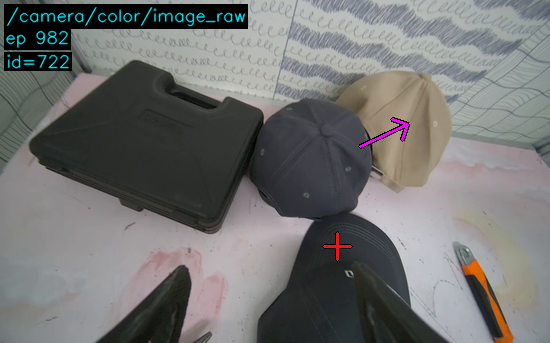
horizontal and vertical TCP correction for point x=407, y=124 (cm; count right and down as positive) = (20, -1)
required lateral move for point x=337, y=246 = right
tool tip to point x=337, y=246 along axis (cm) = 13
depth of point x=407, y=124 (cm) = 29
